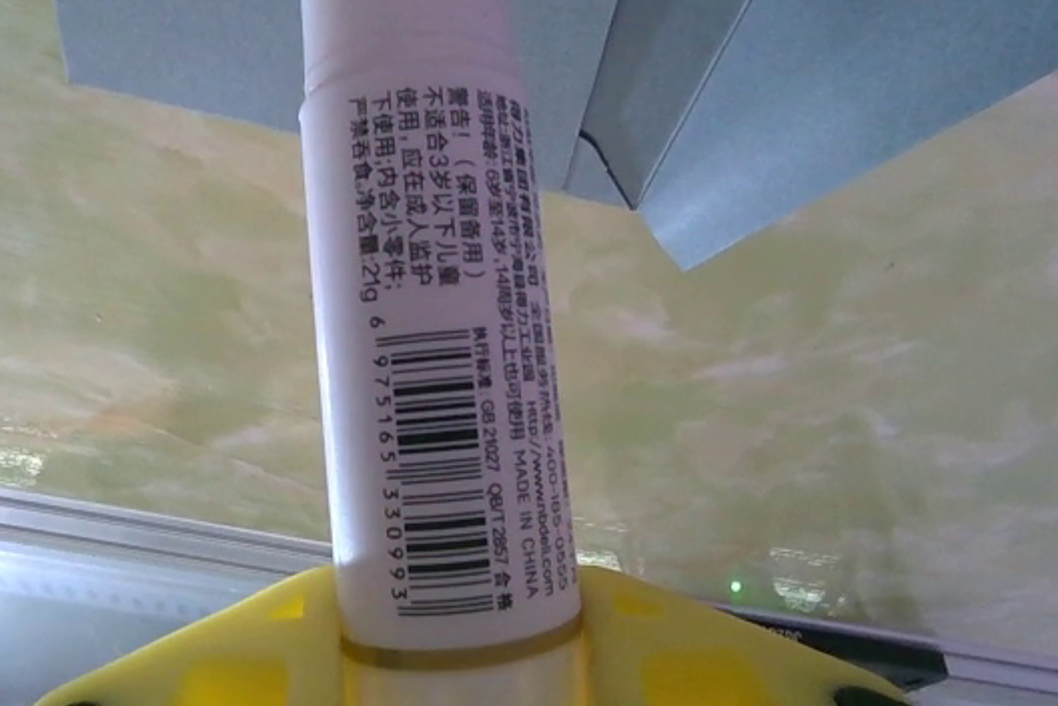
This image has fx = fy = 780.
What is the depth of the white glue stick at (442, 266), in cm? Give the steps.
True size ≈ 2.3 cm
Edge pixels: (312, 280), (542, 257)
Size in pixels = √((542 − 312)² + (280 − 257)²) = 231 px
Distance from the camera = focal length × true size / size in pixels = 780 × 2.3 / 231 = 7.8 cm
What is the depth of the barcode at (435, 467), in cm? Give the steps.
True size ≈ 2.6 cm
Edge pixels: (424, 333), (447, 614)
Size in pixels = √((447 − 424)² + (614 − 333)²) = 282 px
Distance from the camera = focal length × true size / size in pixels = 780 × 2.6 / 282 = 7.2 cm
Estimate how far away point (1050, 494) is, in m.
0.24
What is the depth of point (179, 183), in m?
0.17
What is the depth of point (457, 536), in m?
0.07
